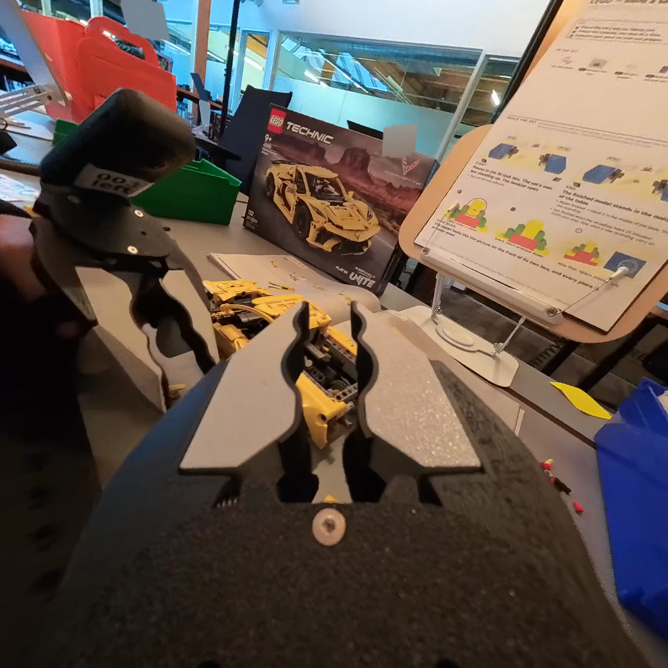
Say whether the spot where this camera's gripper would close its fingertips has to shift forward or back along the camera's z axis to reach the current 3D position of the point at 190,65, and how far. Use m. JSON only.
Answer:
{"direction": "forward", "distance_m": 4.166}

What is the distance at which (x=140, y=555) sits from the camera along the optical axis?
0.05 m

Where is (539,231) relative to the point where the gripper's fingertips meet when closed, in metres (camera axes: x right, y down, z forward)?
(0.287, -0.127, 0.237)

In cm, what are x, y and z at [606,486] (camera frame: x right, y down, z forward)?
(30.0, 16.7, 30.8)

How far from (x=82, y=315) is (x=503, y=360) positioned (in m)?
0.59

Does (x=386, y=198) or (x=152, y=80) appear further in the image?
(x=152, y=80)

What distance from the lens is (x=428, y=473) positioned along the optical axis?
0.06m

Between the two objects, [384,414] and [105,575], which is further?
[384,414]

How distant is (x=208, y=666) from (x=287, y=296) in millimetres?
287

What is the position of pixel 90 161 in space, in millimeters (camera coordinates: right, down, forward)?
(-146, -103, 169)

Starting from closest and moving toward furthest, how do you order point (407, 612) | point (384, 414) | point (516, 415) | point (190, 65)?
point (407, 612)
point (384, 414)
point (516, 415)
point (190, 65)

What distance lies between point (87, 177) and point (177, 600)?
9.42 inches

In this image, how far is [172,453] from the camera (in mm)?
66

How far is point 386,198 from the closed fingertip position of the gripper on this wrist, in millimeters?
448

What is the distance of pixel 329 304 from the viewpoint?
0.42m

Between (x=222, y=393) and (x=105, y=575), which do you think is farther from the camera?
(x=222, y=393)

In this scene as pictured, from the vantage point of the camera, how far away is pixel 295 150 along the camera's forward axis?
58.4cm

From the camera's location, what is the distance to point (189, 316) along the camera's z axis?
0.21 metres

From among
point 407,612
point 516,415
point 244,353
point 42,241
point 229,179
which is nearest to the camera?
point 407,612

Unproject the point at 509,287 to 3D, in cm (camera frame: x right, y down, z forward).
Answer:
(23.9, -6.3, 38.1)

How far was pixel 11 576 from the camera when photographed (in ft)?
0.37

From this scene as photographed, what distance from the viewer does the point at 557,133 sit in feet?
1.31

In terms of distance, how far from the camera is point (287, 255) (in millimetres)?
641

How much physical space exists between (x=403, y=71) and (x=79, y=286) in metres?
5.33

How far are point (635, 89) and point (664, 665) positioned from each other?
59.6 cm

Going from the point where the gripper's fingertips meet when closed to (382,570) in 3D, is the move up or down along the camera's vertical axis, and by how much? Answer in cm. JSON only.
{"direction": "down", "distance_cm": 5.3}

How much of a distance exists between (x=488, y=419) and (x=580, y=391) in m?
0.62
